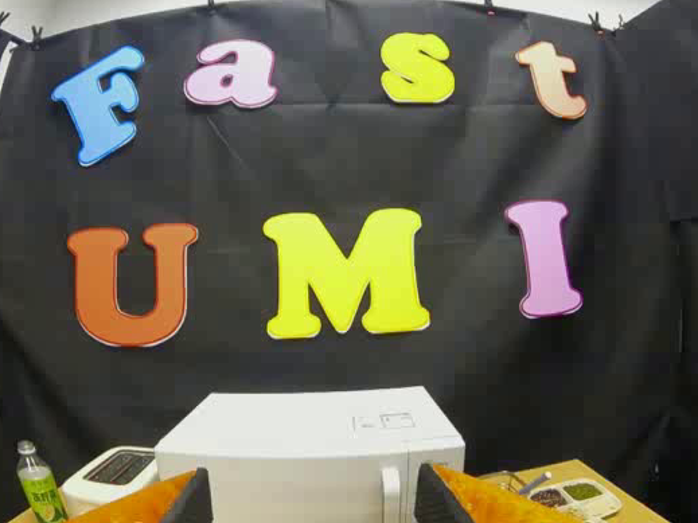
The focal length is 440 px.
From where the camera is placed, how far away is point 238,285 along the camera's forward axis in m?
0.85

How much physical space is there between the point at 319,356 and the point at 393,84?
0.74 m

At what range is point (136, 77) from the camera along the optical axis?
0.88m

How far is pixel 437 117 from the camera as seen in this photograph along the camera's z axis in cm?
95.7

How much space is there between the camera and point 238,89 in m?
0.92

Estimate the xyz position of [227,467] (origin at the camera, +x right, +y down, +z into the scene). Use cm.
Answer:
(-14.3, 28.2, 44.9)

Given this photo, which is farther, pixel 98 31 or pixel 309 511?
pixel 98 31

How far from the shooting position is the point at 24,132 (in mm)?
778

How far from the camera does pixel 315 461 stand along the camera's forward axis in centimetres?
45.5

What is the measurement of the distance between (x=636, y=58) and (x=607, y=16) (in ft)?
1.17

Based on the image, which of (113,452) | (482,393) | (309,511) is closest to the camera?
(309,511)

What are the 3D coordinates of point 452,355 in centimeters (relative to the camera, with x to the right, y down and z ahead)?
(22.0, 22.1, 86.2)

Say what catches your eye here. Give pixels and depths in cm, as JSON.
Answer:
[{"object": "white toaster", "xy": [108, 479], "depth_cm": 47.1}, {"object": "white microwave oven", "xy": [305, 472], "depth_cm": 45.3}, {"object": "green bottle", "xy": [41, 484], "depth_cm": 43.7}]

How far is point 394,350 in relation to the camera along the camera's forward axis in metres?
0.86

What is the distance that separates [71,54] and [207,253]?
749 mm

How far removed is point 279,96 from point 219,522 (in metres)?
0.96

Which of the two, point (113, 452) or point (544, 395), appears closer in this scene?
point (113, 452)

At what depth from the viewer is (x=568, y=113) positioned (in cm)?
94.5
